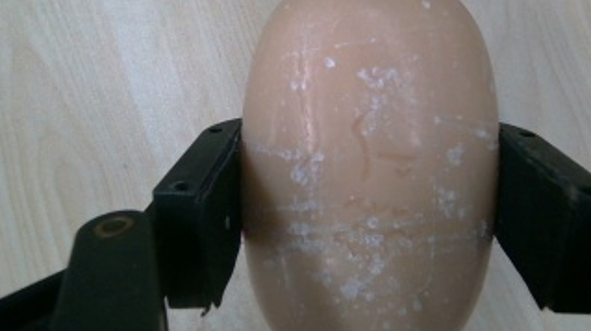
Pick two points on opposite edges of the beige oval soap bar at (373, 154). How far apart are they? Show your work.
True size: about 5.2 cm
Endpoints: (243, 154), (497, 154)
Size in the image = 497 - 243 = 254 px
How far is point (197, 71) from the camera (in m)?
0.160
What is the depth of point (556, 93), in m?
0.159
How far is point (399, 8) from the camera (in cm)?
7.8
